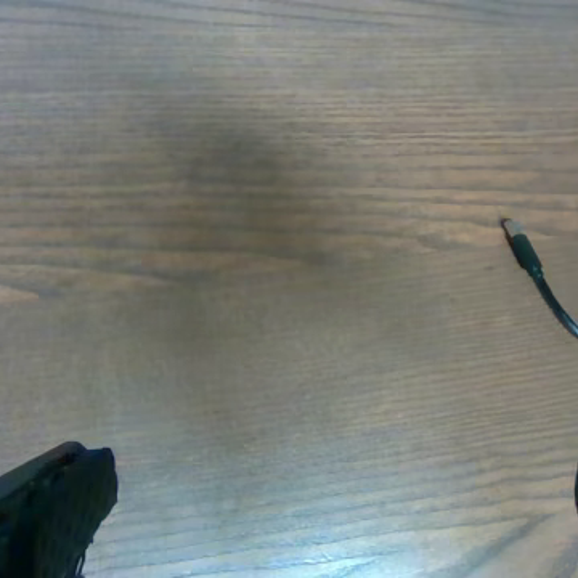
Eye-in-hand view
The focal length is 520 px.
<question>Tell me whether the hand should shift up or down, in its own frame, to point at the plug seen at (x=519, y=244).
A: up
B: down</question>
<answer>B</answer>
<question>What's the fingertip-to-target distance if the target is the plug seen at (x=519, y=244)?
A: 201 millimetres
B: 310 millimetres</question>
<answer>B</answer>
